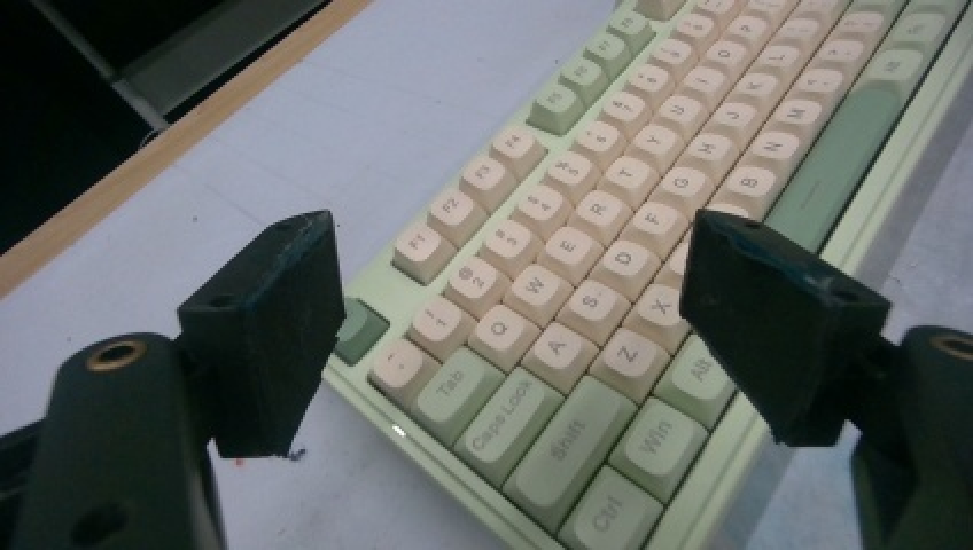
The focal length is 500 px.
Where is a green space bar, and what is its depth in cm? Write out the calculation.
Position in the image: (808, 207)
Edges: (812, 148), (861, 177)
Size in the image = sqrt((861 - 812)**2 + (177 - 148)**2) = 57 px
Actual size ~ 1.8 cm
Depth = focal length * actual size / size in the image = 500 * 1.8 / 57 = 15.8 cm
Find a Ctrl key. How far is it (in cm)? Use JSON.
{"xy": [613, 519], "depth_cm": 12.2}
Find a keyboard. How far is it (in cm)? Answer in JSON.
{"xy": [756, 108], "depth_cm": 18.9}
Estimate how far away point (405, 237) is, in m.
0.183
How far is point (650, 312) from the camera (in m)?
0.149
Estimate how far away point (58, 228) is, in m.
0.364
